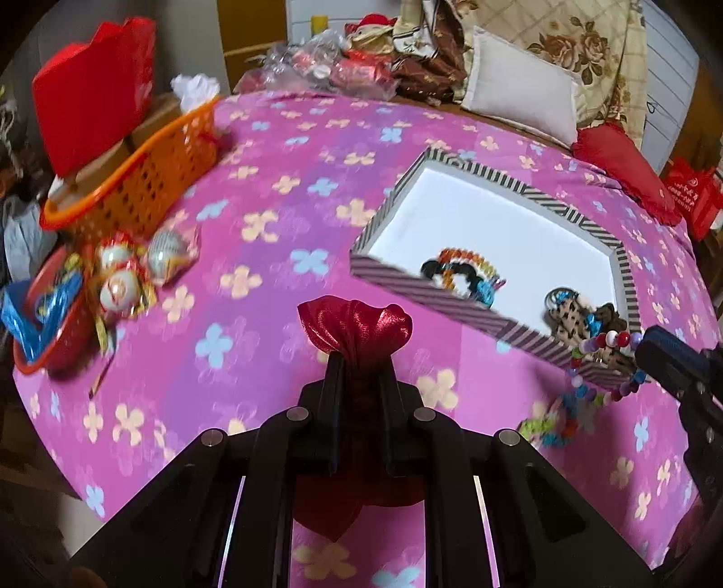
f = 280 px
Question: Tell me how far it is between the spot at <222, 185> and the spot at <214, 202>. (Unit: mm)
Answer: 41

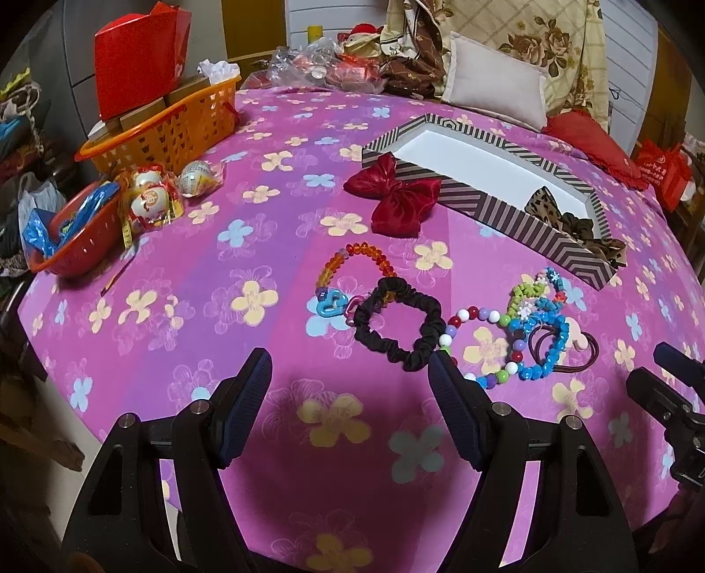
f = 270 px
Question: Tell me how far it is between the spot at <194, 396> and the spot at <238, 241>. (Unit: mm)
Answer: 153

